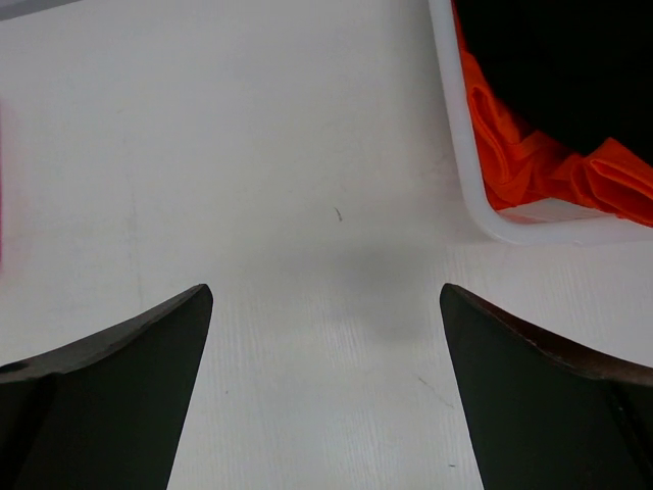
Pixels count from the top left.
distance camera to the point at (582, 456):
3 in.
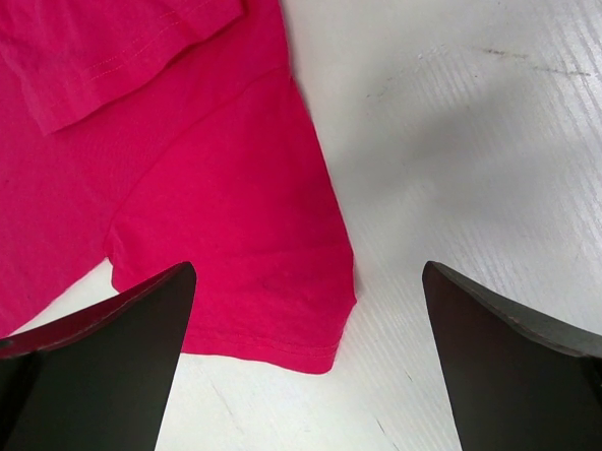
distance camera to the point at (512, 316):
4 in.
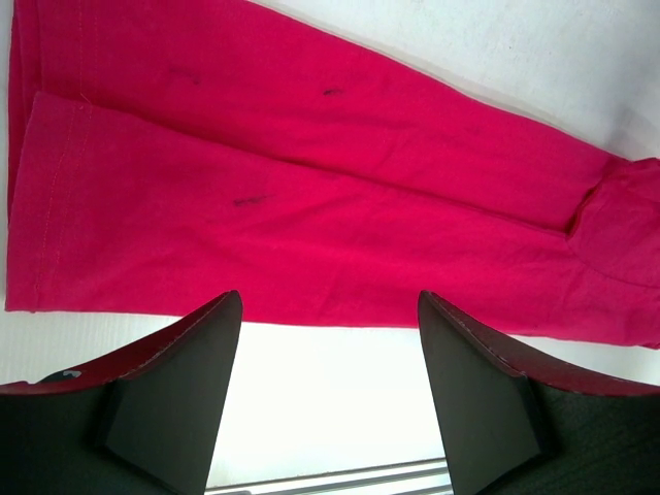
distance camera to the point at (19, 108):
7 in.
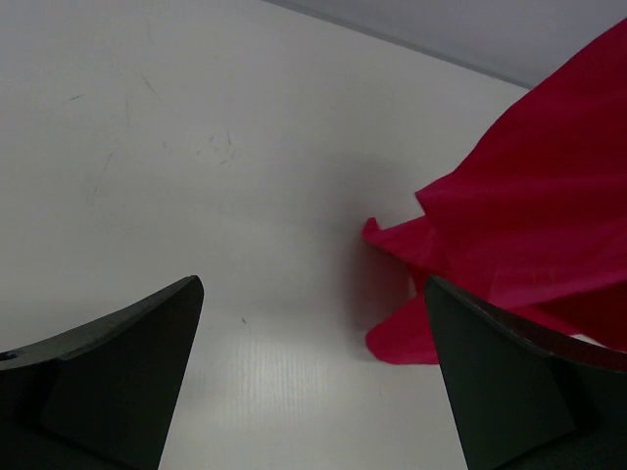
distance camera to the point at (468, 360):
4 in.
